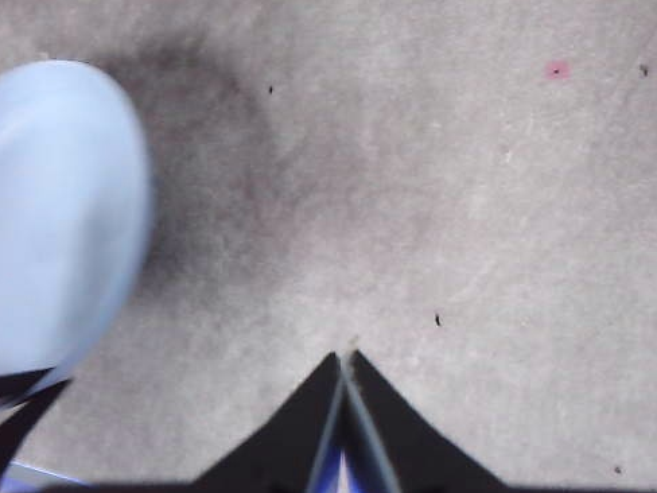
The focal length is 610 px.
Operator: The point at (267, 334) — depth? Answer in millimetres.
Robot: 353 millimetres.
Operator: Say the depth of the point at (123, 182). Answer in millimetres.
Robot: 326 millimetres.
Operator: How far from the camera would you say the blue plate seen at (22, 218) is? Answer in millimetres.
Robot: 354 millimetres.
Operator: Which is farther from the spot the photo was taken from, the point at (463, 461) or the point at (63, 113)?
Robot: The point at (63, 113).
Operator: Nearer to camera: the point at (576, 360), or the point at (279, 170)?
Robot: The point at (576, 360).
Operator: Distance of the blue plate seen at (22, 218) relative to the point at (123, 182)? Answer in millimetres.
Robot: 74 millimetres.
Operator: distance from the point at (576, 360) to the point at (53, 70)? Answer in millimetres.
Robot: 315 millimetres.
